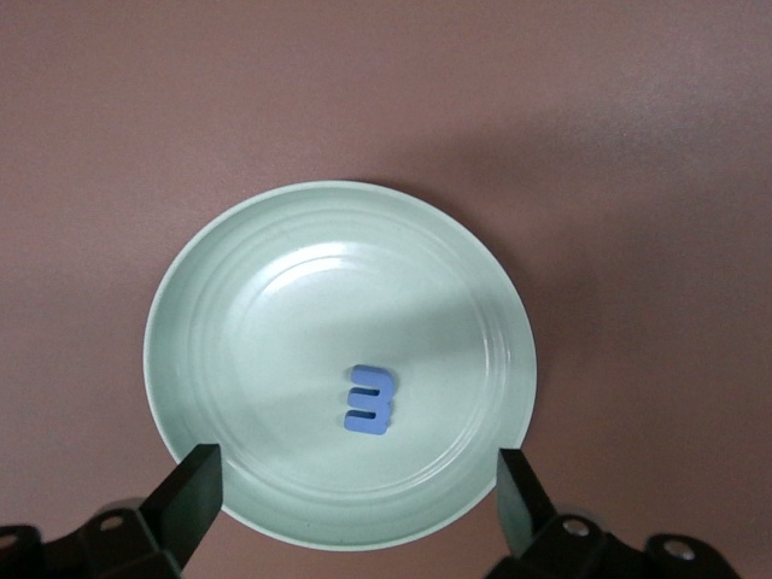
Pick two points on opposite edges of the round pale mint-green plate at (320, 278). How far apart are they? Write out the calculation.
Physical size ≈ 19.7 cm
Edge pixels: (209, 226), (474, 503)
Size in the image = √((474 − 209)² + (503 − 226)²) = 383 px
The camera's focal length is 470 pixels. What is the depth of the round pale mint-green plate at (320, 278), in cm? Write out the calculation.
Depth = focal length × physical size / size in the image = 470 × 19.7 / 383 = 24.2 cm
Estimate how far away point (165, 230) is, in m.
0.251
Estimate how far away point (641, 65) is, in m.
0.225
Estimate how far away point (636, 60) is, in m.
0.224
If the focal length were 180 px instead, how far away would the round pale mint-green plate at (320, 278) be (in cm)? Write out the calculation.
Depth = focal length × physical size / size in the image = 180 × 19.7 / 383 = 9.3 cm
